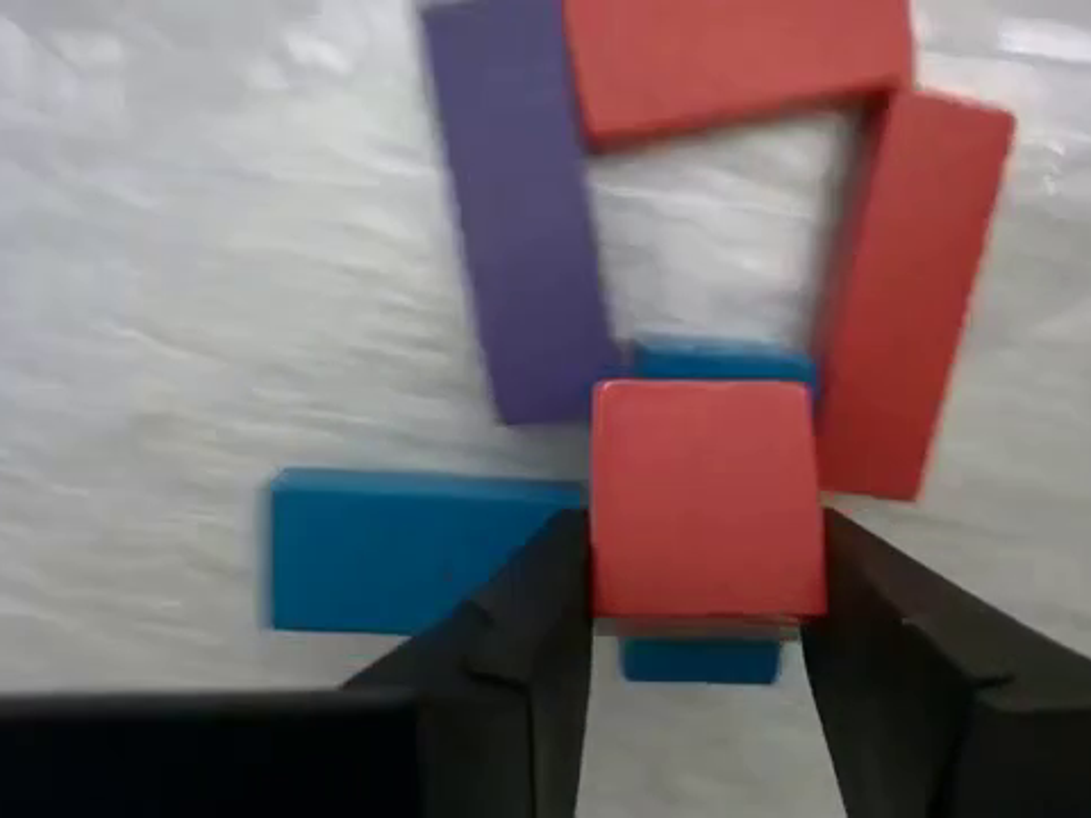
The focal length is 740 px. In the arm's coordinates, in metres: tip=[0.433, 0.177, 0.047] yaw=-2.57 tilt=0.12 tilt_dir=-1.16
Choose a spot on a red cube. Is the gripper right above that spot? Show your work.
Red cube: pixel (708, 521)
Spot straight below the gripper: (708, 535)
Offset right in the image ≈ -0.002 m
Offset up in the image ≈ 0.010 m
Image right, in the arm's axes = (cos(yaw), sin(yaw)) = (cos(-2.57), sin(-2.57)) = (-0.841, -0.541)
Image up, in the arm's axes = (-sin(yaw), cos(yaw)) = (0.541, -0.841)
Move = offset right · image right + offset up · image up = -0.002 · (-0.841, -0.541) + 0.010 · (0.541, -0.841) = (0.007, -0.007) m
New position = tip + move = (0.433, 0.177) + (0.007, -0.007) = (0.440, 0.170) m
Length of the move = √(0.007² + (-0.007)²) = 0.010 m
Lined up (within 0.02 m)? 0.010 < 0.02, so yes
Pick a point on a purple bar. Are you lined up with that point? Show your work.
Purple bar: pixel (512, 216)
Spot straight below the gripper: (708, 535)
Offset right in the image ≈ -0.032 m
Offset up in the image ≈ 0.046 m
Image right, in the arm's axes = (cos(yaw), sin(yaw)) = (cos(-2.57), sin(-2.57)) = (-0.841, -0.541)
Image up, in the arm's axes = (-sin(yaw), cos(yaw)) = (0.541, -0.841)
Move = offset right · image right + offset up · image up = -0.032 · (-0.841, -0.541) + 0.046 · (0.541, -0.841) = (0.052, -0.021) m
New position = tip + move = (0.433, 0.177) + (0.052, -0.021) = (0.485, 0.156) m
Length of the move = √(0.052² + (-0.021)²) = 0.056 m
Lined up (within 0.02 m)? 0.056 ≥ 0.02, so no
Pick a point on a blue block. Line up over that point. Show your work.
Blue block: pixel (419, 546)
Spot straight below the gripper: (708, 535)
Offset right in the image ≈ -0.051 m
Offset up in the image ≈ -0.015 m
Image right, in the arm's axes = (cos(yaw), sin(yaw)) = (cos(-2.57), sin(-2.57)) = (-0.841, -0.541)
Image up, in the arm's axes = (-sin(yaw), cos(yaw)) = (0.541, -0.841)
Move = offset right · image right + offset up · image up = -0.051 · (-0.841, -0.541) + (-0.015) · (0.541, -0.841) = (0.035, 0.040) m
New position = tip + move = (0.433, 0.177) + (0.035, 0.040) = (0.468, 0.217) m
Length of the move = √(0.035² + 0.040²) = 0.053 m
Already lined up (within 0.02 m)? 0.053 ≥ 0.02, so no
